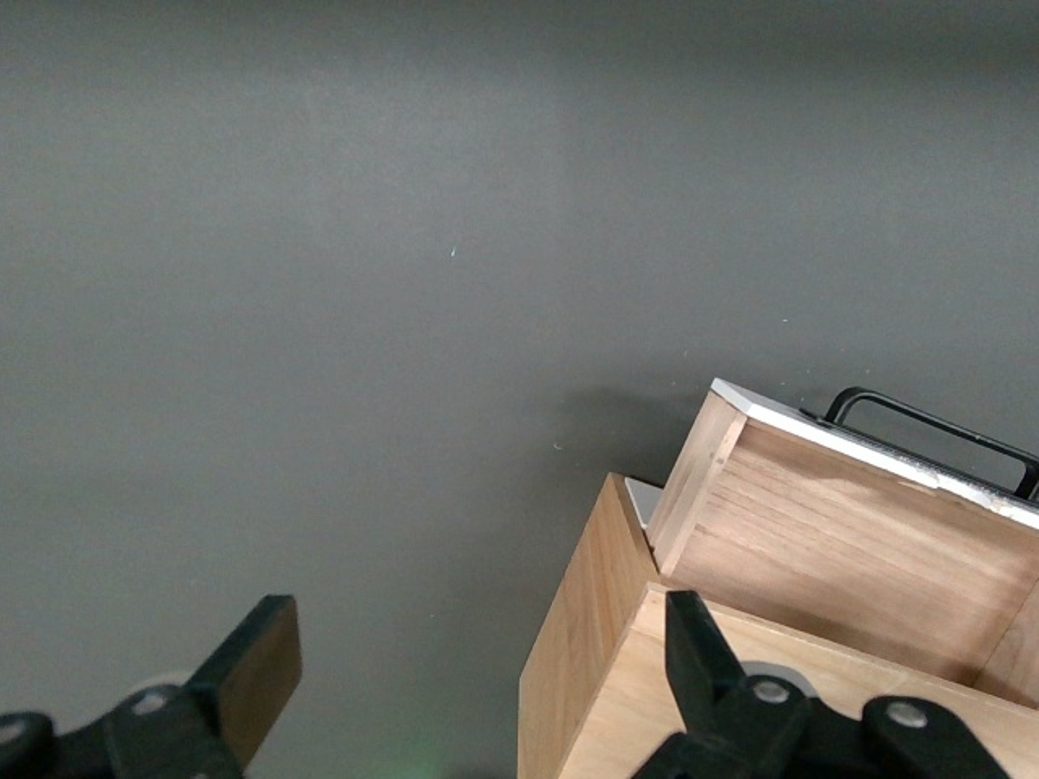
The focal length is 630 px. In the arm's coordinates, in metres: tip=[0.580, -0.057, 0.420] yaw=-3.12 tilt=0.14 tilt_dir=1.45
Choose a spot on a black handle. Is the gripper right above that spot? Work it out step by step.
Black handle: at (841, 404)
Spot straight below the gripper: (522, 358)
Error right in the picture ≈ 0.226 m
Error up in the picture ≈ -0.011 m
Picture right, in the arm's axes = (cos(yaw), sin(yaw)) = (cos(-3.12), sin(-3.12)) = (-1.000, -0.022)
Picture up, in the arm's axes = (-sin(yaw), cos(yaw)) = (0.022, -1.000)
Move = error right * picture right + error up * picture up = 0.226 * (-1.000, -0.022) + (-0.011) * (0.022, -1.000) = (-0.226, 0.006) m
Target = tip + move = (0.580, -0.057) + (-0.226, 0.006) = (0.354, -0.051) m
Length of the move = sqrt((-0.226)^2 + 0.006^2) = 0.226 m
Lined up (within 0.02 m)? 0.226 >= 0.02, so no
